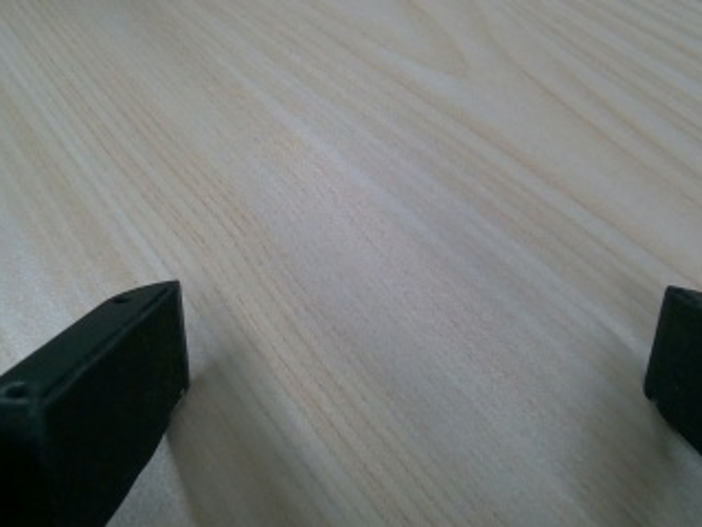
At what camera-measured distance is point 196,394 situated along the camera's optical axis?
0.099 m

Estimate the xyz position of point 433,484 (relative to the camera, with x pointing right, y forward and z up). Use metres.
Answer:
(0.015, 0.089, -0.041)

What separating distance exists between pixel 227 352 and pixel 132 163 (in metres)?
0.060

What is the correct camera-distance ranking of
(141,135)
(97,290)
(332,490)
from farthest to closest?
(141,135) → (97,290) → (332,490)

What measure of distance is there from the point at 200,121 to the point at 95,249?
4.4 cm

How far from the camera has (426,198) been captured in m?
0.118

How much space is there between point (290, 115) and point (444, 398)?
8.5 cm

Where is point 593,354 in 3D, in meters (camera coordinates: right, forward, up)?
(0.051, 0.098, -0.019)

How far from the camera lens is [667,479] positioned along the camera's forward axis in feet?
0.285

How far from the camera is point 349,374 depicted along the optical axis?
9.9 cm

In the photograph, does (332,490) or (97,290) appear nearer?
(332,490)

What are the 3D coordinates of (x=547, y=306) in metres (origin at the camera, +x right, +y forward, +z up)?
(0.043, 0.104, -0.009)

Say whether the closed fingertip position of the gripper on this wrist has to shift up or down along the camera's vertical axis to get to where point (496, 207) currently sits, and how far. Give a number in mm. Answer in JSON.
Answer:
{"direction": "up", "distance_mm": 20}

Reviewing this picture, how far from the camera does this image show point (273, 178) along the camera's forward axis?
0.123m

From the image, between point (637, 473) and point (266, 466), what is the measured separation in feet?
0.231

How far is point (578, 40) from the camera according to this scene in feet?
0.466

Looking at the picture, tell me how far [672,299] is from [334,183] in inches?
3.03

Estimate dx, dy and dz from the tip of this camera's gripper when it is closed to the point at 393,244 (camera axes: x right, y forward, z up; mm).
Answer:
(-3, 0, 11)

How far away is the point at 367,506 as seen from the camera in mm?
88

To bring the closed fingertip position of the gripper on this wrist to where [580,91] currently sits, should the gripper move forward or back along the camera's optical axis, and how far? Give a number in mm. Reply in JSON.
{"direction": "forward", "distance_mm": 21}

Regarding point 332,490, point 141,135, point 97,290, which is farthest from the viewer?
point 141,135

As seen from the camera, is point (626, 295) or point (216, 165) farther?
point (216, 165)

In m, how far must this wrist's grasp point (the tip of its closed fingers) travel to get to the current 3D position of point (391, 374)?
0.022

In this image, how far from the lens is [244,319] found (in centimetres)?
10.6

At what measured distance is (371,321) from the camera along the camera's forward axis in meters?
0.104

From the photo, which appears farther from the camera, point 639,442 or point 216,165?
point 216,165

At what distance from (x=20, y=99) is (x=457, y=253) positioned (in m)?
0.131
